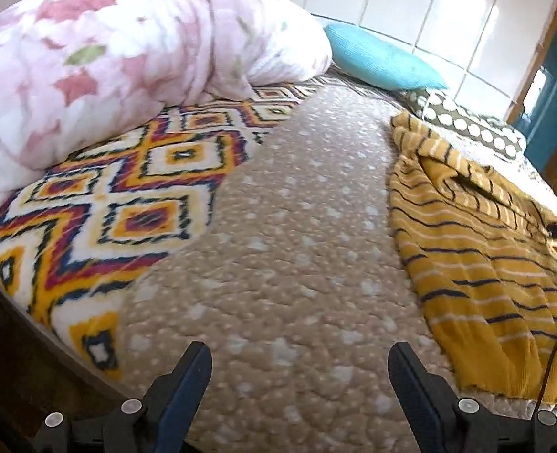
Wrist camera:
Looking from the camera, how much further away is the spot at pixel 319,237 than the spot at pixel 224,252 (centimeters)? Say it as you would aloud. four centimetres
How far would I have to move to get from the spot at pixel 319,237 to the spot at pixel 219,407 in a straight line (centimeters)? Say it as you would aloud. sixteen centimetres
What's the distance from my viewpoint to the spot at pixel 223,158 (centimeters)? Say it as you would aloud. thirty-four centimetres
Could you estimate how far the spot at pixel 54,314 is from the camera (centimeters)? Say it as you would aloud. fifteen centimetres
hey which is further back, the spot at pixel 219,407 or the spot at pixel 490,266 the spot at pixel 490,266
Depth to the spot at pixel 207,426, please. Use centimeters. Say it as you would aloud. thirteen centimetres
How far are the spot at pixel 207,426 and the spot at pixel 54,314 from each other (centimeters)? Say it as you would aloud. thirteen centimetres
